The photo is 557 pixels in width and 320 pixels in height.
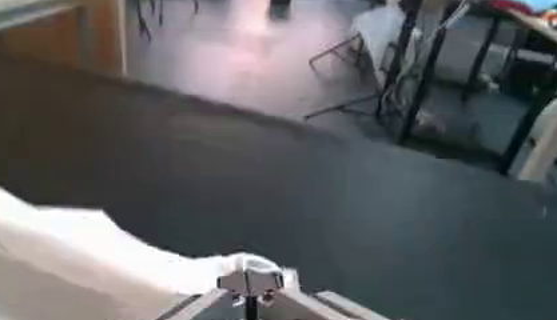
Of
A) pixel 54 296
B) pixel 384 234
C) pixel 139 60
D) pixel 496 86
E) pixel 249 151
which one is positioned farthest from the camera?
pixel 496 86

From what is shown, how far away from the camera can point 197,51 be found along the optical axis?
338.5 centimetres

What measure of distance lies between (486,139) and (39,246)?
9.677 feet

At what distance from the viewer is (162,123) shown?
48.6cm

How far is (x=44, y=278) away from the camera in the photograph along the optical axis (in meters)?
0.26

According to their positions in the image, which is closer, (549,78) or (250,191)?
(250,191)

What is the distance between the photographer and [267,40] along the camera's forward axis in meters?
3.92

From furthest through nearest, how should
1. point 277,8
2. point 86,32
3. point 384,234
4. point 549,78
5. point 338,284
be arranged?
point 277,8 → point 549,78 → point 86,32 → point 384,234 → point 338,284

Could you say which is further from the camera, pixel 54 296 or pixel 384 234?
pixel 384 234

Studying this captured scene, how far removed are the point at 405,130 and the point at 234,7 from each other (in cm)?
309.8

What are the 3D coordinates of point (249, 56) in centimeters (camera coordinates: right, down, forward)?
(-24.2, -81.9, 348.4)

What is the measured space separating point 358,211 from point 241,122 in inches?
7.42

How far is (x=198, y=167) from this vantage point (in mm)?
422

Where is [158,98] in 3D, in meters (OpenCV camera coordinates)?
(-0.153, -0.079, 0.540)

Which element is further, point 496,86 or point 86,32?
point 496,86

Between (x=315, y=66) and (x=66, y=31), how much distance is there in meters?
2.58

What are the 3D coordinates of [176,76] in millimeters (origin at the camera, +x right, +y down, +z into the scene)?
(-690, -564, 2905)

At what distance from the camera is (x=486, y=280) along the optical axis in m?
0.36

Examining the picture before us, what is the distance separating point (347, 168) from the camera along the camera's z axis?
0.47 m

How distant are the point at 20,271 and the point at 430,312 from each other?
282mm

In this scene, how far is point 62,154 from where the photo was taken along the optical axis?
401 millimetres

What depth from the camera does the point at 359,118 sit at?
2.73 m

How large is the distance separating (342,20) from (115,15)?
4302 mm
